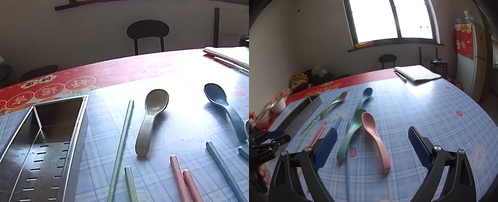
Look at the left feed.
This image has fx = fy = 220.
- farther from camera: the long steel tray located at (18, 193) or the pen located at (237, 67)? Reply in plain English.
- The pen is further away.
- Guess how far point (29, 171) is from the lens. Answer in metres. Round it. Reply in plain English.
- Approximately 0.25 meters.
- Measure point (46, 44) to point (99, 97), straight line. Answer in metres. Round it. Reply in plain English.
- About 0.97 meters, straight-line.
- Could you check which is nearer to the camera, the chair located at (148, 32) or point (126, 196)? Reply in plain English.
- It's point (126, 196).
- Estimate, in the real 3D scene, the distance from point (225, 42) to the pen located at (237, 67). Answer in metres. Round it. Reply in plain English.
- It's about 1.18 meters.
